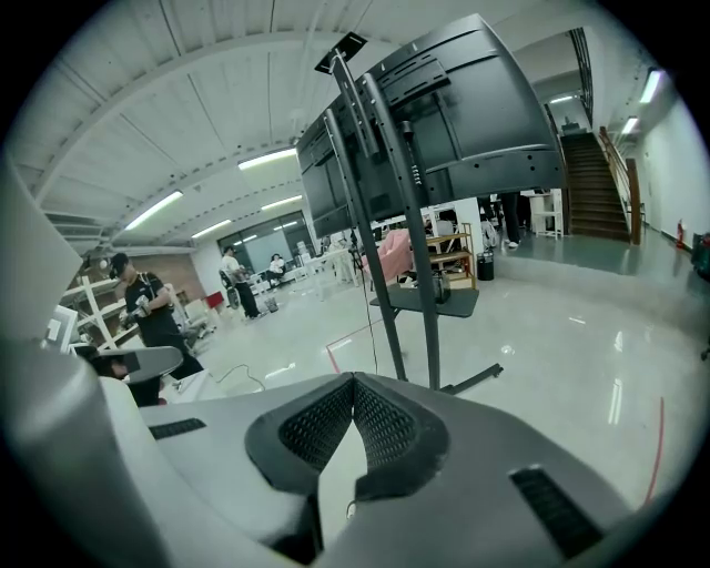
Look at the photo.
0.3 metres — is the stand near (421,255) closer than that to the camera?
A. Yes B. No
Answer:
B
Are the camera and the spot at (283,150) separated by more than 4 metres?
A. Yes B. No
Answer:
B
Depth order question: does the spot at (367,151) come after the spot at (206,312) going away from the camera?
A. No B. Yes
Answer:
A
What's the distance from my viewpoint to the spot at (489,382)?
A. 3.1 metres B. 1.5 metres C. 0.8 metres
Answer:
C
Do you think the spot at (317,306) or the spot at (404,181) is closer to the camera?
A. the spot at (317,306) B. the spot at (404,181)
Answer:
B
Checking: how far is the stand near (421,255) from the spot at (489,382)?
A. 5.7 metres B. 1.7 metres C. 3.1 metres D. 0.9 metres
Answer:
D
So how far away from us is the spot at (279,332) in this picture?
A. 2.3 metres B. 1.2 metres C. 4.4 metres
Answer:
A
